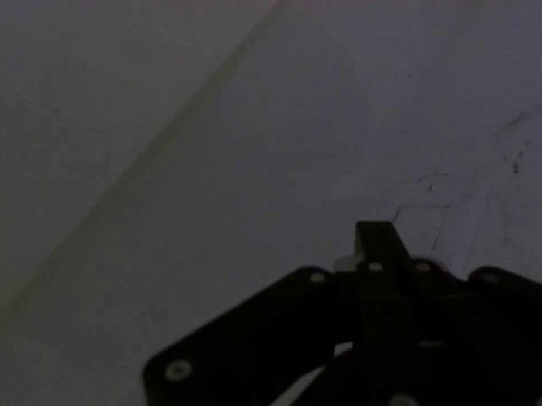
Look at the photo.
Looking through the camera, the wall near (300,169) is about 10.6 inches away.
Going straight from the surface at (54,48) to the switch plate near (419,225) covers 8.2 inches.
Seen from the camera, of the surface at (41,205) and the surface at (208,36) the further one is the surface at (208,36).
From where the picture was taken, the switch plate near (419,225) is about 9.8 inches away.
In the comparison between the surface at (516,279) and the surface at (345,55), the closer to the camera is the surface at (516,279).
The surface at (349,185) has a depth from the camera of 11.7 inches.
